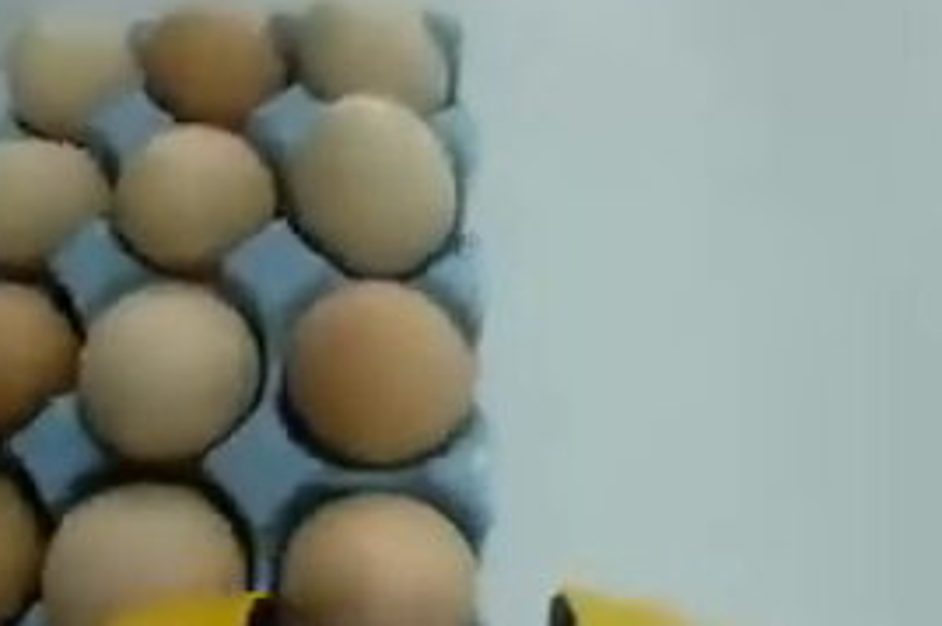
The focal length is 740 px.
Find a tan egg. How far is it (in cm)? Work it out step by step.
Position in the image: (379, 389)
Opposite edges: (288, 374), (474, 374)
Apparent size = 474 - 288 = 186 px
Real size ≈ 3.8 cm
Distance from the camera = focal length · real size / apparent size = 740 · 3.8 / 186 = 15.1 cm
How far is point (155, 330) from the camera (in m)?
0.144
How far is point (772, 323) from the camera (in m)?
0.201
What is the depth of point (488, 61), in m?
0.253
